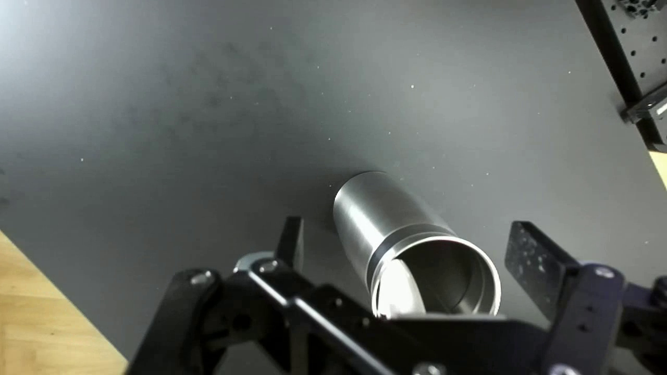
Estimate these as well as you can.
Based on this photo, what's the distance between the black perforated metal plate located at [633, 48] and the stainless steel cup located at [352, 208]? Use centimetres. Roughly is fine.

40 cm

